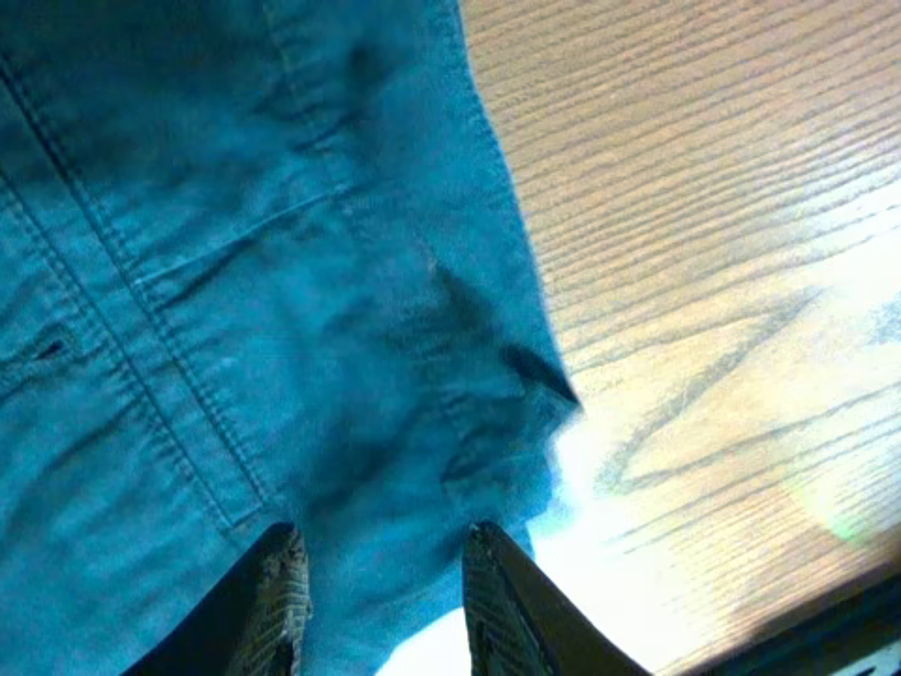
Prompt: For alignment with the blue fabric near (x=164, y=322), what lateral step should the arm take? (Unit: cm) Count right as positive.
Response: -6.4

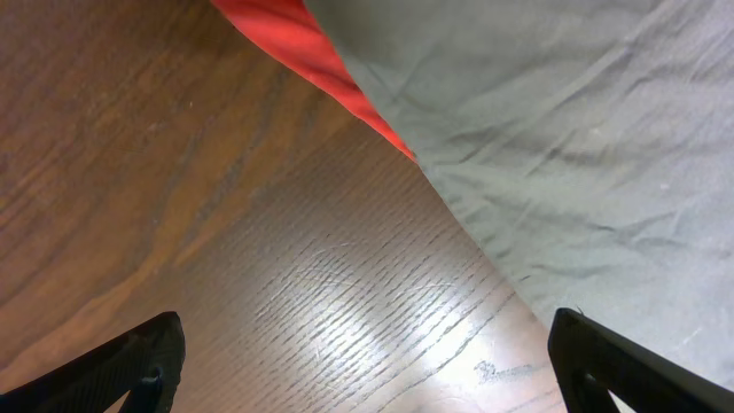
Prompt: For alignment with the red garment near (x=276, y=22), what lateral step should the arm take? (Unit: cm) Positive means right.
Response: -4.3

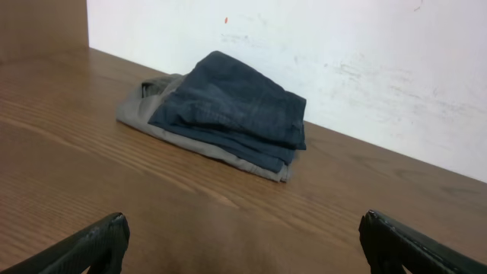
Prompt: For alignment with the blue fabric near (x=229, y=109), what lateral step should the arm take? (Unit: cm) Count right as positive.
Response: -2.5

